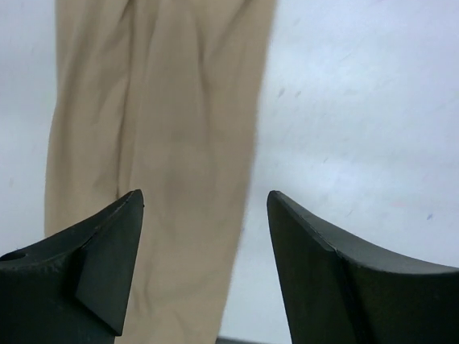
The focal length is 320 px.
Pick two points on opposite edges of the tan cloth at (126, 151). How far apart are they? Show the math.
Actual size ≈ 21.0 cm
Endpoints: (49, 148), (252, 157)
Size in pixels = √((252 - 49)² + (157 - 148)²) = 203 px
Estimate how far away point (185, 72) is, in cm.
29.6
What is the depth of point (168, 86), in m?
0.301
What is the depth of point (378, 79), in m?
0.288
